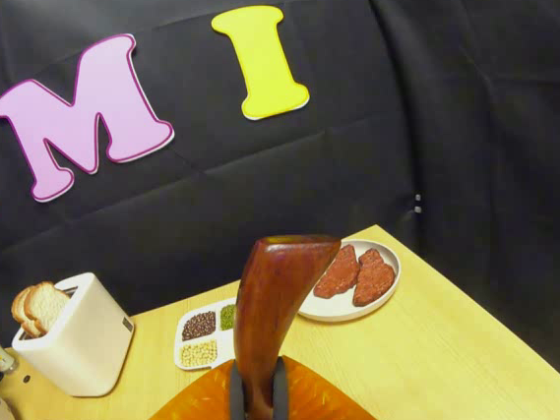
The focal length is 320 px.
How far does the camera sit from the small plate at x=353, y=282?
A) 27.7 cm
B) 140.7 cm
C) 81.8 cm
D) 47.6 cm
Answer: D)
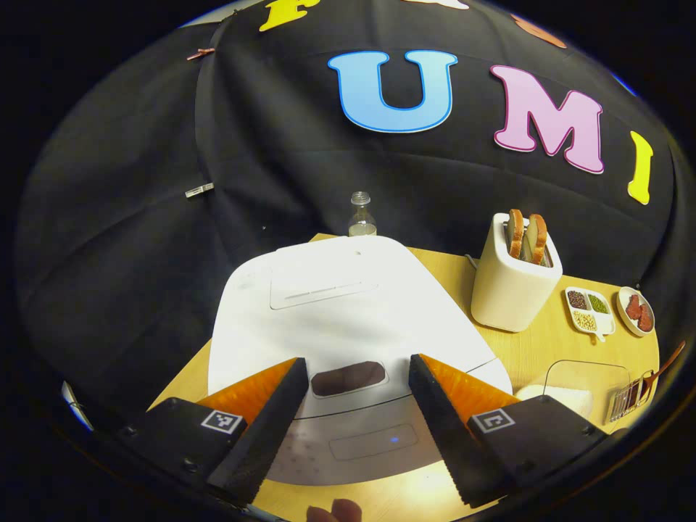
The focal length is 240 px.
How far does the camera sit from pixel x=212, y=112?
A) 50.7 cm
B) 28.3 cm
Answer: A)
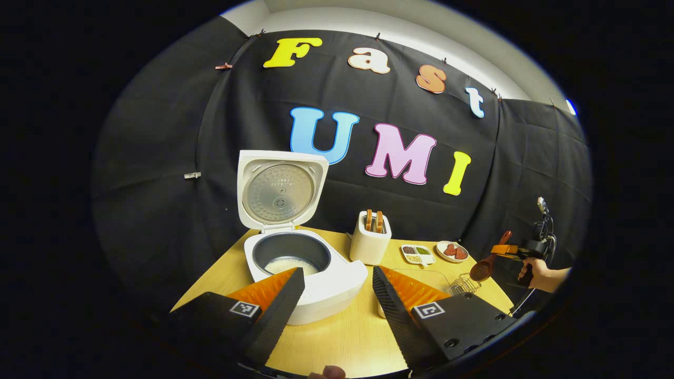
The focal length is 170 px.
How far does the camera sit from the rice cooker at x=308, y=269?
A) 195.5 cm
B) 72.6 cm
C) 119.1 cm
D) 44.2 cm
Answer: D)
